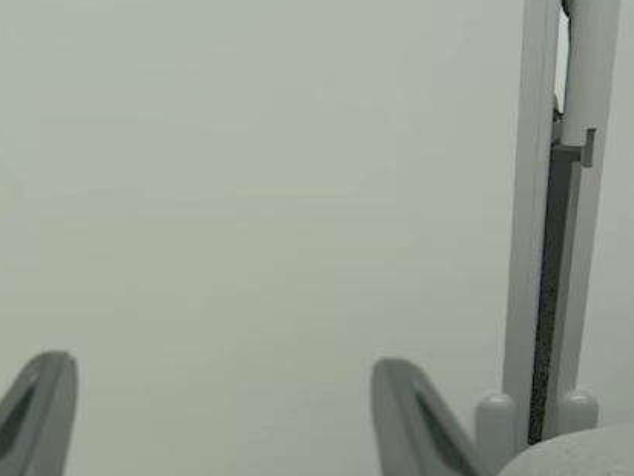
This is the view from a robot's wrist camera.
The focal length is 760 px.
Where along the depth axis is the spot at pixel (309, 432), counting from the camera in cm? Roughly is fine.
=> 78
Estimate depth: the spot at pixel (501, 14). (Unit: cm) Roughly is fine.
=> 69
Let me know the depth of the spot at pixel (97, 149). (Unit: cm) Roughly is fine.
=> 69
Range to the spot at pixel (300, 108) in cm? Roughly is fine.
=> 70
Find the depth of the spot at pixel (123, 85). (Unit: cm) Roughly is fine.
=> 68
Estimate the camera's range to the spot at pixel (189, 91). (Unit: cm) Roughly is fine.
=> 69
